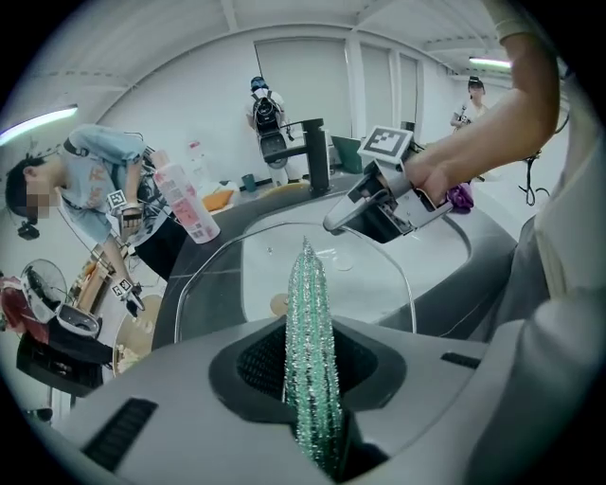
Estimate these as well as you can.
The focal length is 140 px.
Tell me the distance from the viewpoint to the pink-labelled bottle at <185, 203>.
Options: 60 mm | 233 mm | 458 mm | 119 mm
233 mm
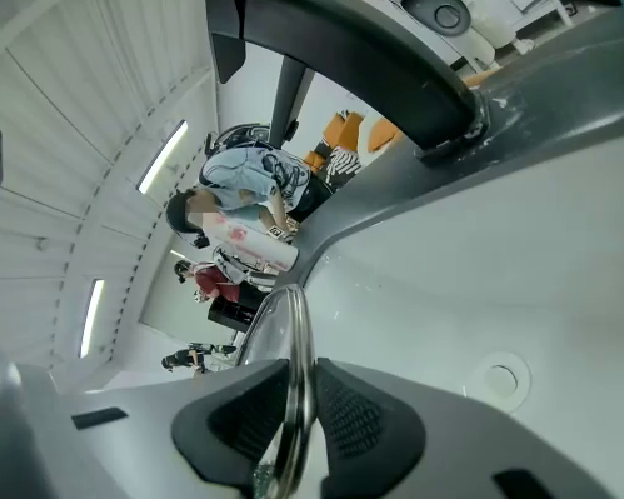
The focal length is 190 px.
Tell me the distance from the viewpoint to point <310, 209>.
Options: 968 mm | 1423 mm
968 mm
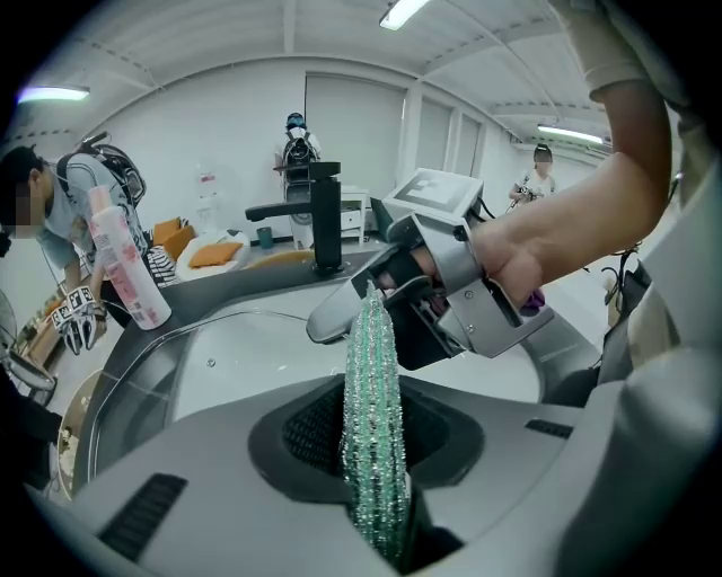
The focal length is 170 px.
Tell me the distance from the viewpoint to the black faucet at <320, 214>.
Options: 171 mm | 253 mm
253 mm
